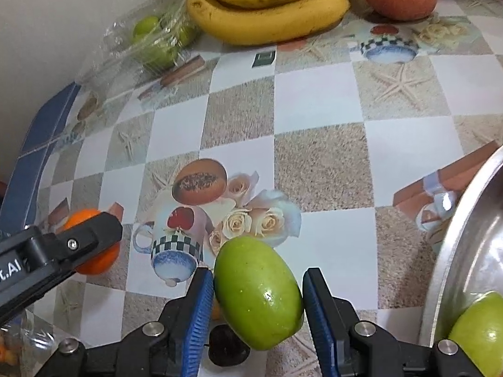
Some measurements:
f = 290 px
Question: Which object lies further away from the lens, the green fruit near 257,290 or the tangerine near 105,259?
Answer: The more distant is the tangerine.

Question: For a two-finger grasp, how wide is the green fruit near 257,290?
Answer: Approximately 1.3 inches.

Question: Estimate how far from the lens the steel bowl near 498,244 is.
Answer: Looks like 4.7 inches.

